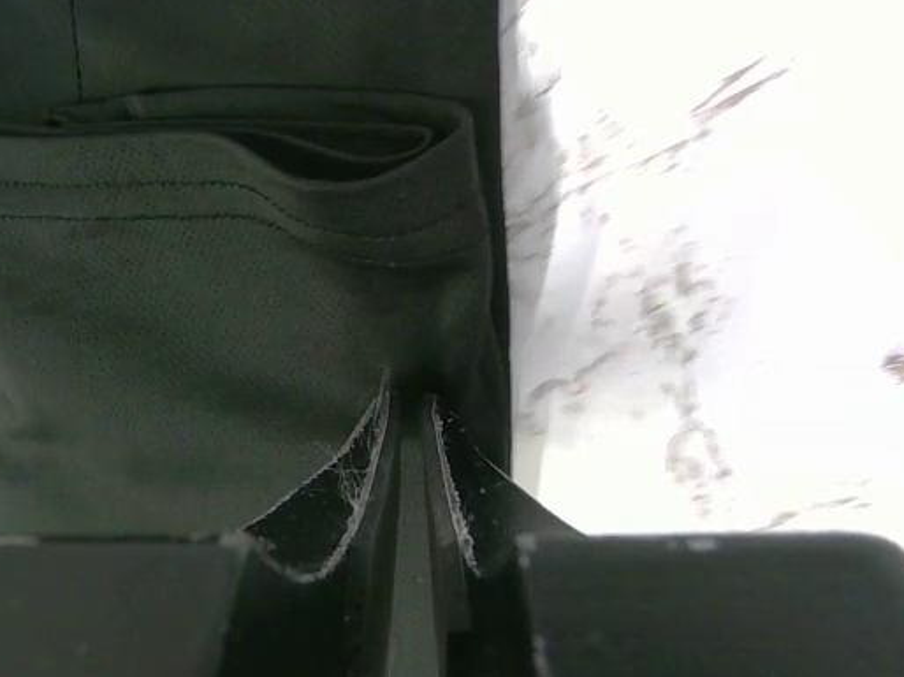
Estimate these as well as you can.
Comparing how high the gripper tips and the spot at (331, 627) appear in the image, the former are higher.
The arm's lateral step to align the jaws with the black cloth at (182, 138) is 49 mm left.
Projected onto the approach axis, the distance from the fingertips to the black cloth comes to 46 mm.
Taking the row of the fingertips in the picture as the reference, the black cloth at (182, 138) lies above it.
